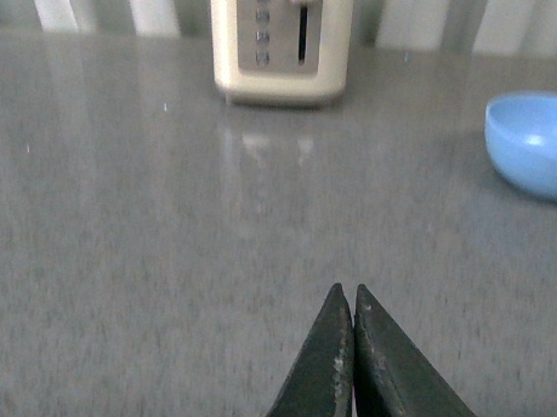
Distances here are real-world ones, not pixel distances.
spatial distance point (121,24) to point (245,100)	40.2 cm
Euclidean point (4,181)–point (505,38)	71.8 cm
range delta point (505,38) minus point (4,181)	32.9 cm
foreground pick, point (229,358) vs point (121,24)	point (229,358)
point (232,12) camera range	47.5 cm
point (245,100) depth estimate	53.2 cm
range to point (233,230)	35.8 cm
distance from point (232,12) to point (233,230)	24.0 cm
